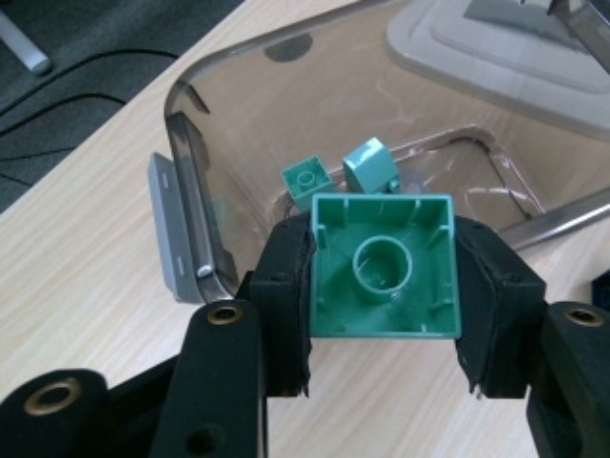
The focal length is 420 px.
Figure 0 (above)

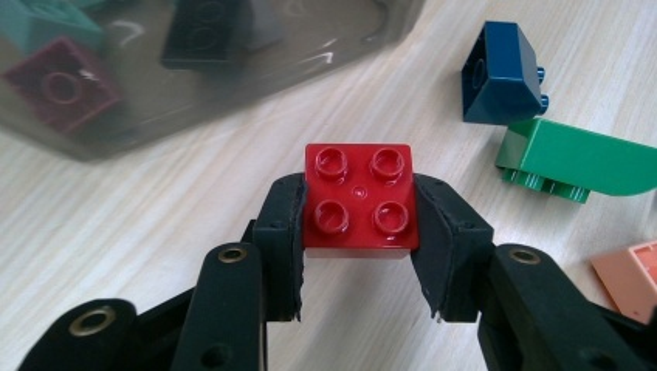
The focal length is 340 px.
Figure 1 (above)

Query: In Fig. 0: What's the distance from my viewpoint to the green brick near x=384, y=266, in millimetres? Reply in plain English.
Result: Relative to the camera, the green brick near x=384, y=266 sits at a depth of 98 mm.
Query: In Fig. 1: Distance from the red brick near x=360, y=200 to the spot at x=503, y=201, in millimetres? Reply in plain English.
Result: A straight line from the spot at x=503, y=201 to the red brick near x=360, y=200 would be 81 mm long.
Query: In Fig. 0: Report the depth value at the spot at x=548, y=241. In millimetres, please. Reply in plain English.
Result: As far as I can tell, the spot at x=548, y=241 is 160 mm from the camera.
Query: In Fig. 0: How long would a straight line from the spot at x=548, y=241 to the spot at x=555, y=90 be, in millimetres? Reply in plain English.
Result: Going straight from the spot at x=548, y=241 to the spot at x=555, y=90 covers 231 mm.
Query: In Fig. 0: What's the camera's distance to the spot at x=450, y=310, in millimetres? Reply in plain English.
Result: The depth of the spot at x=450, y=310 is 87 mm.
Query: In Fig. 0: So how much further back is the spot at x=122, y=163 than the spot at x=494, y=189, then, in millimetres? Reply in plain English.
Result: From the viewpoint, the spot at x=122, y=163 is farther than the spot at x=494, y=189 by approximately 81 mm.
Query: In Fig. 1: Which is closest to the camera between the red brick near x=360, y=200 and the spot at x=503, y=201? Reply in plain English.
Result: Looking at the red brick near x=360, y=200 and the spot at x=503, y=201, the camera sits closer to the red brick near x=360, y=200.
